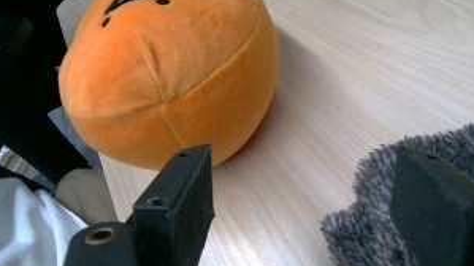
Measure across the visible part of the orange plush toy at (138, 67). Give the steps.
Actual size: about 11.1 cm
Endpoints: (61, 67), (276, 67)
Apparent size = 276 - 61 = 215 px
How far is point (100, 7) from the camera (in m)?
0.173
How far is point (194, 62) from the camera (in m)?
0.162
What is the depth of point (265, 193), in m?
0.194
